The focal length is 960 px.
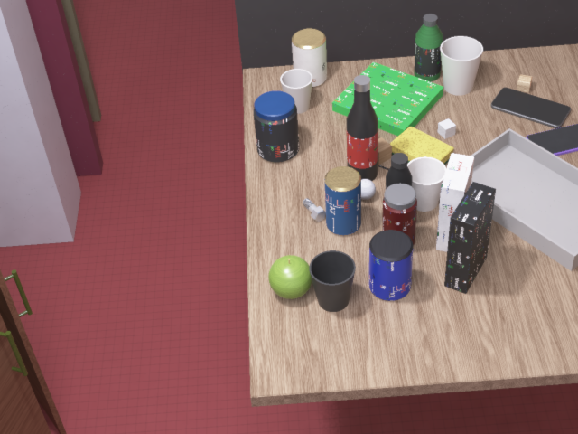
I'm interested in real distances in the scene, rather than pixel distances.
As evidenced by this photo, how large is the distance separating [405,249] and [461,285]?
5.27 inches

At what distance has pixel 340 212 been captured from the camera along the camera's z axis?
174.2 cm

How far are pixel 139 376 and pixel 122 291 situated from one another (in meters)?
0.322

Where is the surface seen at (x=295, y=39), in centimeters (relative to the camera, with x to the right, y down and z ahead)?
(1.5, -38.1, 205.5)

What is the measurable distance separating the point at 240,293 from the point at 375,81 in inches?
38.31

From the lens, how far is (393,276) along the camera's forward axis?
5.322ft

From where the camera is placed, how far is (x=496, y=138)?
190.0cm

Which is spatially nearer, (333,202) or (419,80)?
(333,202)

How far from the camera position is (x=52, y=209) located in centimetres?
291.0

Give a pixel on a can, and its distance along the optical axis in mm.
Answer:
(390, 265), 1603 mm

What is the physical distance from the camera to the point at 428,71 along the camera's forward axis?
208.4cm

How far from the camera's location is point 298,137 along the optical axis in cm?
193.9

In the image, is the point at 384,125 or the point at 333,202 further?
the point at 384,125

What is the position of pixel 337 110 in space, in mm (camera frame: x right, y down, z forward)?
(103, -226, 2041)

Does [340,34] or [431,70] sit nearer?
[431,70]

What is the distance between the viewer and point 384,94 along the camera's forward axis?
6.703 feet

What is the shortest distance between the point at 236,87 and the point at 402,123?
1.644 metres

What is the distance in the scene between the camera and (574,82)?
207.3 cm
